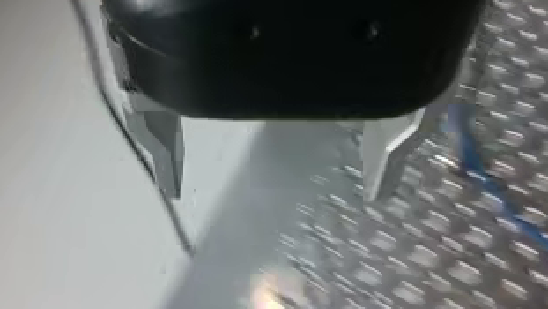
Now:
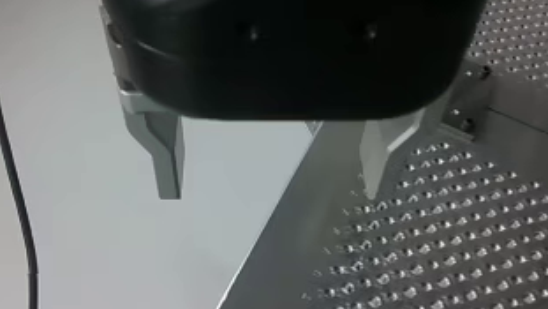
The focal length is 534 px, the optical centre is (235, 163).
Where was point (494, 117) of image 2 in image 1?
out of view
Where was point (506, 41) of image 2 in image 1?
out of view
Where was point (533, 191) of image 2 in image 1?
out of view
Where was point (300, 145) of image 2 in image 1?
out of view
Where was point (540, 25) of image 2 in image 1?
out of view
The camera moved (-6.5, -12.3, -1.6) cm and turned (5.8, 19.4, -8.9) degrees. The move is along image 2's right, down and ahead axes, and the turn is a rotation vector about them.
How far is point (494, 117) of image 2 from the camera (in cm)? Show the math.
In image 1: out of view, so can't triangulate
Estimated depth ≈ 49.9 cm
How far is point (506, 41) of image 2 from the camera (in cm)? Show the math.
In image 1: out of view, so can't triangulate
Estimated depth ≈ 57.0 cm
